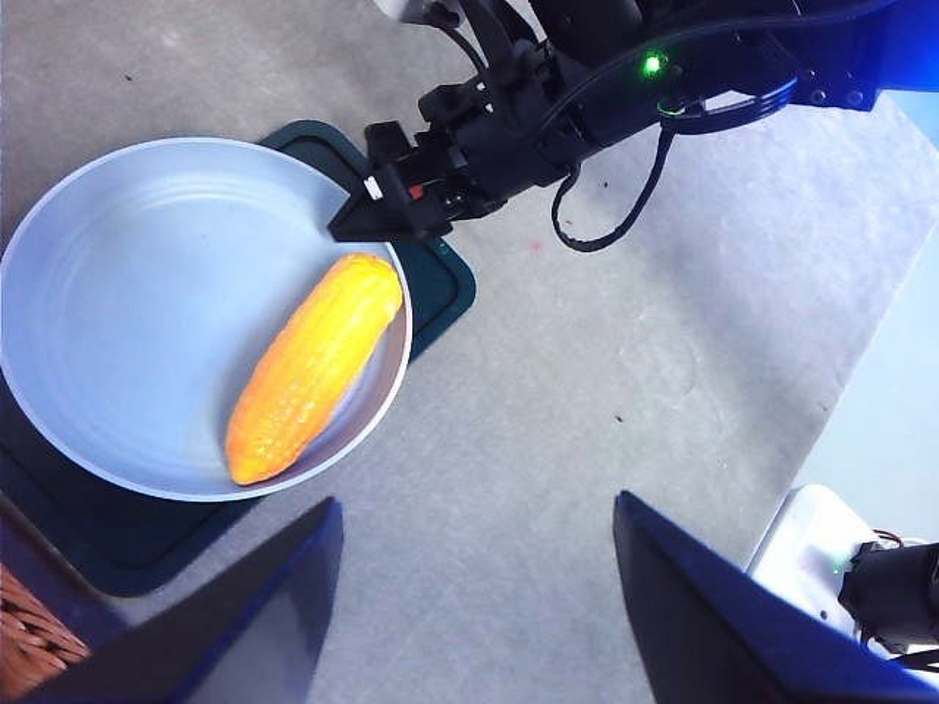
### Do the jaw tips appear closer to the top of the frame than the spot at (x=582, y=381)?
No.

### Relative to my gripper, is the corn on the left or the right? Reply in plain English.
Measured against the claw, the corn lies left.

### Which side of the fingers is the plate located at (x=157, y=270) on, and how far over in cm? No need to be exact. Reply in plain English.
The left/right displacement of the plate relative to the tool tip is 18 cm left.

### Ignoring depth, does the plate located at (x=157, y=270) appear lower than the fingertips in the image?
No.

